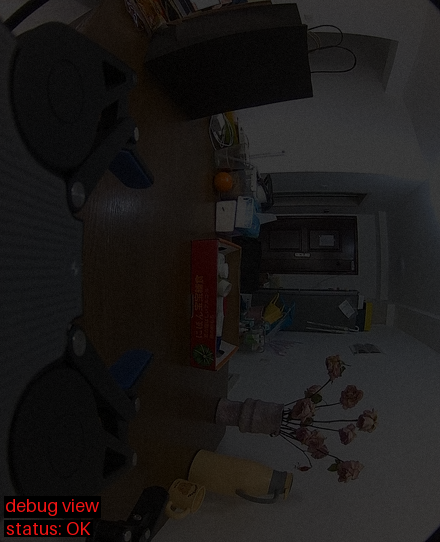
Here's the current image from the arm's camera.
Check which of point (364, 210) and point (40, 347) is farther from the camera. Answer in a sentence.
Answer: Comparing how far point (364, 210) and point (40, 347) are from the camera, the farther is point (364, 210).
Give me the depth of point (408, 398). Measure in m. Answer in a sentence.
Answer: The image puts point (408, 398) at a depth of 1.1 m.
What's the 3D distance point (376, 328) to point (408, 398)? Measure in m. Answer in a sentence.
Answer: The estimated distance from point (408, 398) to point (376, 328) is 2.2 m.
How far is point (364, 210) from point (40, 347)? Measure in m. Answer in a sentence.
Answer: The segment joining point (364, 210) and point (40, 347) has a length of 5.1 m.
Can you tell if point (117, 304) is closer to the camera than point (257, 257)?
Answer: Yes
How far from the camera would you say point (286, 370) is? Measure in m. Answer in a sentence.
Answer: Along the camera's viewing axis, point (286, 370) is 1.9 m out.
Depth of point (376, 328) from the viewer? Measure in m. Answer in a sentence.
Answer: The camera is separated from point (376, 328) by 3.0 m.
